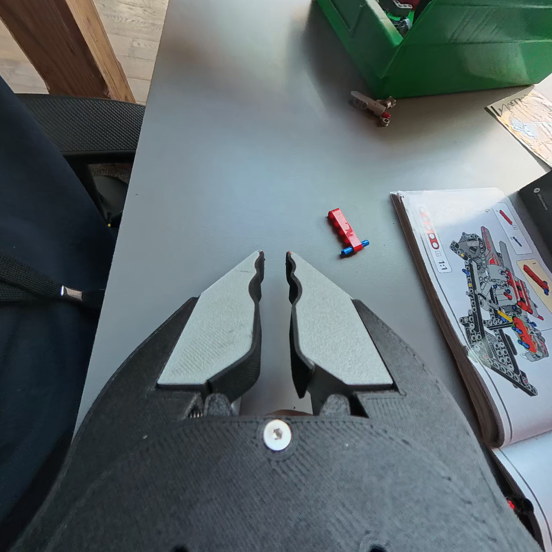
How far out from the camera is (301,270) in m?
0.114

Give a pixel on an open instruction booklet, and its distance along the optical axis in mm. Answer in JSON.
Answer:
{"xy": [477, 298], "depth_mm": 179}

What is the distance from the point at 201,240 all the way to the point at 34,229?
0.102 meters

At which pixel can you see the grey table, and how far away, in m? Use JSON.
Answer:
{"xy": [239, 149], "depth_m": 0.198}

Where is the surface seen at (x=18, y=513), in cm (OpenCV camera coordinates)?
(-13.4, 12.4, 12.1)

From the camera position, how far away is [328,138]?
219 mm

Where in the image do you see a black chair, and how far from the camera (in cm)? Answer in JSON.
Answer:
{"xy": [74, 125], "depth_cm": 26.7}

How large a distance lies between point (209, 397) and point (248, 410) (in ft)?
0.295

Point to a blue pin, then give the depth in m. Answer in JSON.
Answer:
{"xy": [347, 252], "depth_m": 0.175}

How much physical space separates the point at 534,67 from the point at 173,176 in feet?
1.421

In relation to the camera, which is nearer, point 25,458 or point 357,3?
point 25,458

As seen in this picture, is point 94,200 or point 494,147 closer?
point 494,147

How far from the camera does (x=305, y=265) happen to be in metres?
0.118

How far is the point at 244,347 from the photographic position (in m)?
0.074

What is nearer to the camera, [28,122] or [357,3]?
[28,122]

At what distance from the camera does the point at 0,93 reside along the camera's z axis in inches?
5.76

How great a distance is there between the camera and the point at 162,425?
55 millimetres

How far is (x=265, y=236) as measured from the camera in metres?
0.176

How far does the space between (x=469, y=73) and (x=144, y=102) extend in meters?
1.291

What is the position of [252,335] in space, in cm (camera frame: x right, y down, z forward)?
(-0.8, 2.0, 7.9)

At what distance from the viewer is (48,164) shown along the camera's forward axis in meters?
0.166
